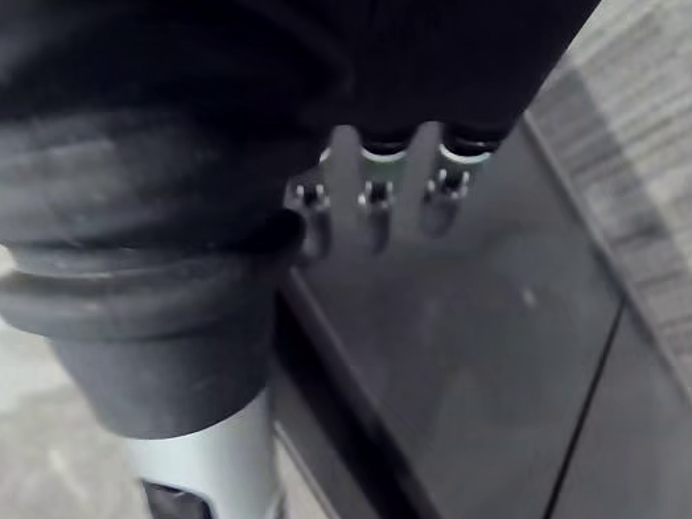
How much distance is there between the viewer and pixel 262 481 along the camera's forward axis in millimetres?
77

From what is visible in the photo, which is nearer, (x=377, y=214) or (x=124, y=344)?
(x=124, y=344)

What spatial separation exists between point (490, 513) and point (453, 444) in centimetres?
3.9

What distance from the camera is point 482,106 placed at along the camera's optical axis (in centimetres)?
8.1

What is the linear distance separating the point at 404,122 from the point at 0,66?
0.212 ft

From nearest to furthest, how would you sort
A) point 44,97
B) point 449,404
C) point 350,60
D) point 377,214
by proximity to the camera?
point 44,97
point 350,60
point 377,214
point 449,404

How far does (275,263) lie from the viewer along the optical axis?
0.063m

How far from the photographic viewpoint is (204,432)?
0.212 feet

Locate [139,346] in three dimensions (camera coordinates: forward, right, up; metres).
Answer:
(0.055, -0.029, -0.012)

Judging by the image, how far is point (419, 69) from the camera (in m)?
0.069

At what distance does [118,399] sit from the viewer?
0.194 ft

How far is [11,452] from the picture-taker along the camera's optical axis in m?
0.263

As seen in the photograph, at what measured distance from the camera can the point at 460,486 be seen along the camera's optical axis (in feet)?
0.624

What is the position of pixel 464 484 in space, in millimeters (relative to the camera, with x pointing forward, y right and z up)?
(192, 58, -110)

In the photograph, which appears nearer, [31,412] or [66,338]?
[66,338]

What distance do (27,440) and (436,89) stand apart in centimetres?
34.8

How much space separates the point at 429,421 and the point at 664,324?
599 millimetres

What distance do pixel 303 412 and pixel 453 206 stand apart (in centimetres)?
9.7

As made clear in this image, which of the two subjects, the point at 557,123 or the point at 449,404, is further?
the point at 557,123

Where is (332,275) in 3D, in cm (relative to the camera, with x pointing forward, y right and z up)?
(17.8, -0.6, -0.7)

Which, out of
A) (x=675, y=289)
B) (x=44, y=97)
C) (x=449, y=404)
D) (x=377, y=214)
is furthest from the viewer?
(x=675, y=289)

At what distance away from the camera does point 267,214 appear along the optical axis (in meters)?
0.064

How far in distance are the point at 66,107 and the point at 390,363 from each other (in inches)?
6.50
